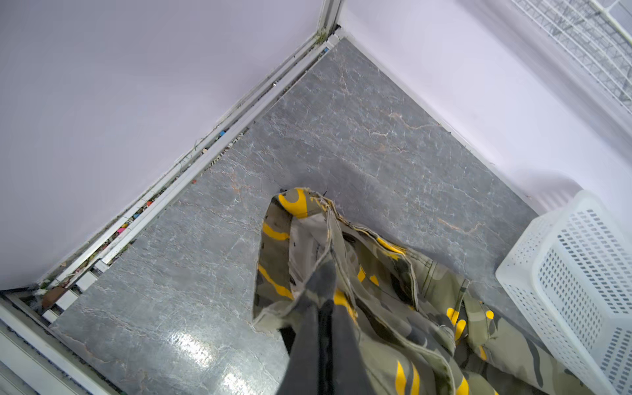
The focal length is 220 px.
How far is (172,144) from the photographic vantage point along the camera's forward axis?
385mm

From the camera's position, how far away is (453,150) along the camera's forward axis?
1.728ft

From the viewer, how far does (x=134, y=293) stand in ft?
1.058

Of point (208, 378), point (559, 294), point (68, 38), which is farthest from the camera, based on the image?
point (559, 294)

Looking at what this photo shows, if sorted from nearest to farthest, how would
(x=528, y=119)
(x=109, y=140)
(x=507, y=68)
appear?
(x=109, y=140) < (x=507, y=68) < (x=528, y=119)

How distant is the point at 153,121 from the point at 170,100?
0.123 feet

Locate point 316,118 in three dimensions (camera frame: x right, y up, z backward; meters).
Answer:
(-0.005, 0.147, -0.459)

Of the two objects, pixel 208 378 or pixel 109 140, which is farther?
pixel 208 378

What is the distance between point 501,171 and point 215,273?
0.665 metres

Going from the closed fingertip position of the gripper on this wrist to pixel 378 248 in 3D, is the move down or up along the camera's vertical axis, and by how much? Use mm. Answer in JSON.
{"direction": "down", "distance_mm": 39}

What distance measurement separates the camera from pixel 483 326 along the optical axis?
16.21 inches

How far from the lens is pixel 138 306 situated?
32.0 centimetres

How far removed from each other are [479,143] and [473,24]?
9.68 inches

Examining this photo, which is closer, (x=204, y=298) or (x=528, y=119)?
(x=204, y=298)

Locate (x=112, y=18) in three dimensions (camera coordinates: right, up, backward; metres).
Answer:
(-0.195, 0.156, -0.210)

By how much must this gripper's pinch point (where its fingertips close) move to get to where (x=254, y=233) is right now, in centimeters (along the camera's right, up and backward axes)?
(-10.8, -1.2, -28.6)

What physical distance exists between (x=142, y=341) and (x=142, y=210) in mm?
197

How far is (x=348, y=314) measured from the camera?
3.48 inches

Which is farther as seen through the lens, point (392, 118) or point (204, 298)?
point (392, 118)

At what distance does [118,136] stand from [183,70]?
0.119 m

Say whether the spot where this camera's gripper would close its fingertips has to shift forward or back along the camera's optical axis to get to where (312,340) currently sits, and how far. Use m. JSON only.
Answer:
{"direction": "back", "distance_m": 0.022}

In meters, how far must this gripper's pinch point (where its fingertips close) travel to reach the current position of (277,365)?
0.325

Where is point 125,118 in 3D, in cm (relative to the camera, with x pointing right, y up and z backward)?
(-24.7, 9.1, -28.4)

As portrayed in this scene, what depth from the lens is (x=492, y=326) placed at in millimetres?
424

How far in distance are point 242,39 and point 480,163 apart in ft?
1.872

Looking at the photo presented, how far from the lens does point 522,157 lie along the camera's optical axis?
0.503 m

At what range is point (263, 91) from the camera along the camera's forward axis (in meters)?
0.460
